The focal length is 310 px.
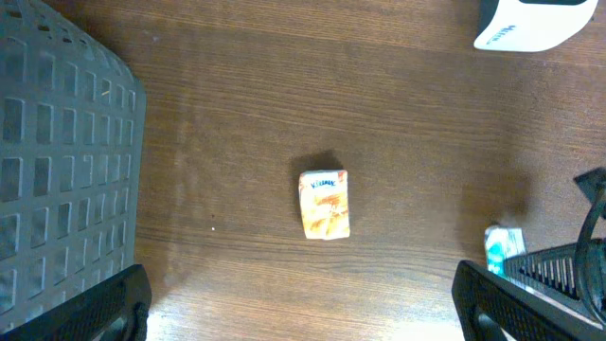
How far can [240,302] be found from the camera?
0.382m

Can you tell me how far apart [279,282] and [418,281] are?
0.555 feet

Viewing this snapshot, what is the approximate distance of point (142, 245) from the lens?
15.10 inches

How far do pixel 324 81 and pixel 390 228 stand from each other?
0.193m

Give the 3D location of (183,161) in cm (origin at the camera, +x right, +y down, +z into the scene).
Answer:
(-14.8, -1.2, 37.6)

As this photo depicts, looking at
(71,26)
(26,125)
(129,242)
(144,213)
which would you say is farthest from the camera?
(144,213)

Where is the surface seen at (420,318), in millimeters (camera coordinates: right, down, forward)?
(144, 181, 376)

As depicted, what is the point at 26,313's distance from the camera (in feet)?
0.685

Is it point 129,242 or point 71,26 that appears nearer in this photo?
point 71,26

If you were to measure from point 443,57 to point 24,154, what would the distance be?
0.400 meters

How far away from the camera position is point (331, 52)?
1.193 feet

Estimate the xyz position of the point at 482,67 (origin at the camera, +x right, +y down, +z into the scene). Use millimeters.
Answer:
(210, -122, 358)

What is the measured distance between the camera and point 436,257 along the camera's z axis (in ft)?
1.218

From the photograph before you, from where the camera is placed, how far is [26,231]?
0.666 ft

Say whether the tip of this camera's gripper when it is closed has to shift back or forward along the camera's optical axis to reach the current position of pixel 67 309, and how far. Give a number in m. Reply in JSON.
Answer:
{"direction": "back", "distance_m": 0.028}

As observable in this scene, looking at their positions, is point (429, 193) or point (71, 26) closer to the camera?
point (71, 26)

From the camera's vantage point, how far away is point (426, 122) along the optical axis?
14.32 inches

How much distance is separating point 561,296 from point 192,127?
0.413m

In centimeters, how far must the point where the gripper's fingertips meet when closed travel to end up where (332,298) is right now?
31.1

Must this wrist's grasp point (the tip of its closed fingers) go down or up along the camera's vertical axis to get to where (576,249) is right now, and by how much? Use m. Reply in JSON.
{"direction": "down", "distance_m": 0.033}

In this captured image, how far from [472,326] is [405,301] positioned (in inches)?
12.74

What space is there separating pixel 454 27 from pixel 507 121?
0.416 ft

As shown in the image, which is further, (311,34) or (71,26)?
(311,34)

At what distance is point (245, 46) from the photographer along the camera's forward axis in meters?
0.367

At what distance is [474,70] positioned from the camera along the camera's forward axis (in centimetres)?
35.9

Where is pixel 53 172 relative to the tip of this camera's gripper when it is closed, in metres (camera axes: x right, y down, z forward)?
(-0.181, -0.033, 0.126)

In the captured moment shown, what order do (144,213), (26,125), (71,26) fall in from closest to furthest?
(26,125) → (71,26) → (144,213)
